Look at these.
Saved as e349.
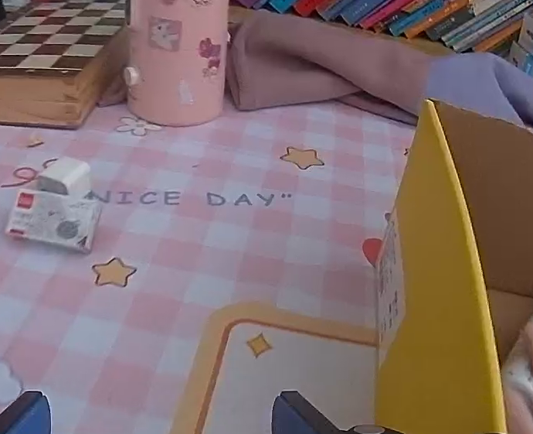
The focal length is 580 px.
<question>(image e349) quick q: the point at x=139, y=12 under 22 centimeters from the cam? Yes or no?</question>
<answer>no</answer>
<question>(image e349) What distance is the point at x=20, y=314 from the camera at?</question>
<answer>29.4 centimeters</answer>
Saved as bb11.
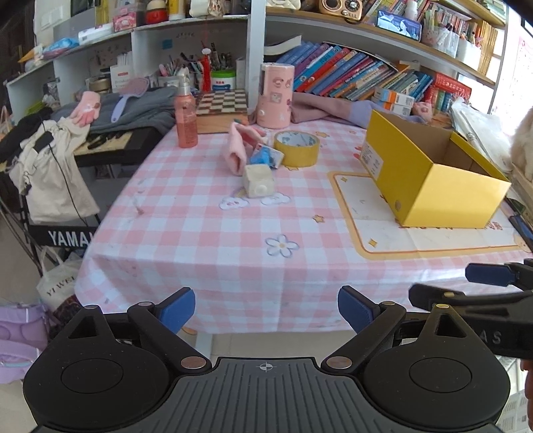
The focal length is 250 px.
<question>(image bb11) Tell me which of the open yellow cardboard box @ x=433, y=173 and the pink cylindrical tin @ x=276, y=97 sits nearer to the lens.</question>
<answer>the open yellow cardboard box</answer>
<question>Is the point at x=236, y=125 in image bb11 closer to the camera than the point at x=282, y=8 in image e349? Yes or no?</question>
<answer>yes</answer>
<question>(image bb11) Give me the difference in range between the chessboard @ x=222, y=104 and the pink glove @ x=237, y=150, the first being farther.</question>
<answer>20.4 centimeters</answer>
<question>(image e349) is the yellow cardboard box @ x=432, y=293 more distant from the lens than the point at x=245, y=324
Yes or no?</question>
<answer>no</answer>
